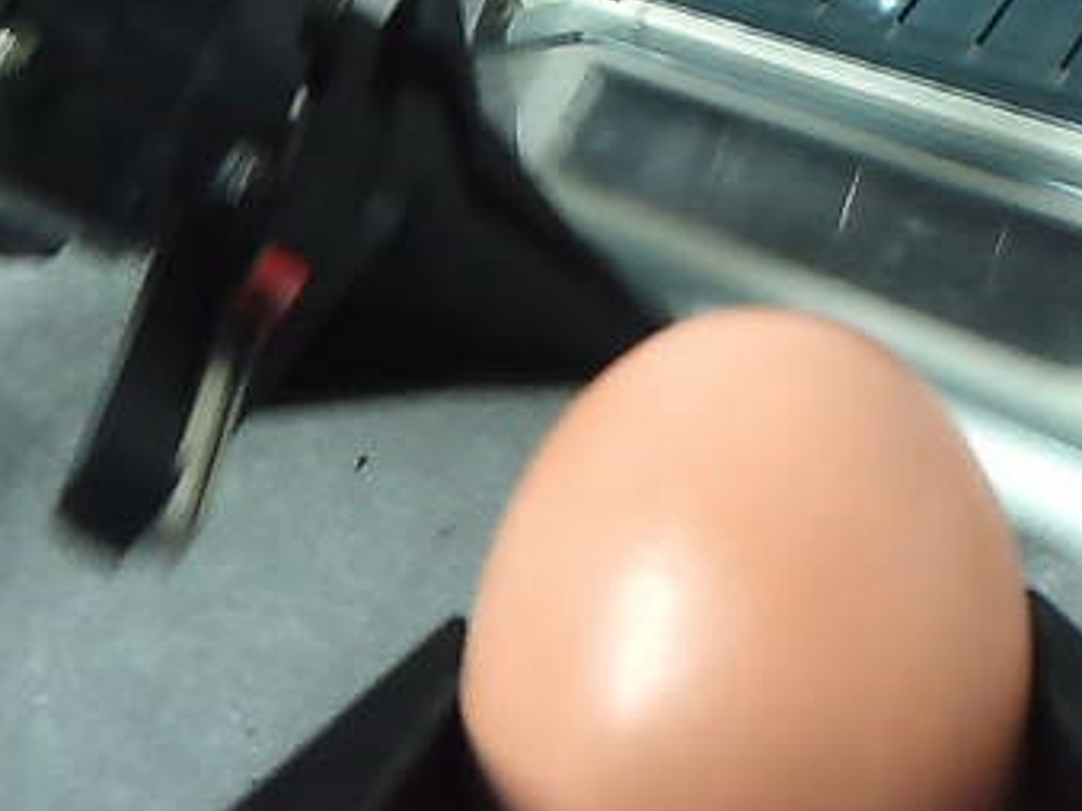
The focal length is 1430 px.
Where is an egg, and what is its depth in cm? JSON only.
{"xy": [751, 646], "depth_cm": 8.9}
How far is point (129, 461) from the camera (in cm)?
20.9
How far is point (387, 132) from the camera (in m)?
0.229
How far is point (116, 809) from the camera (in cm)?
41.1
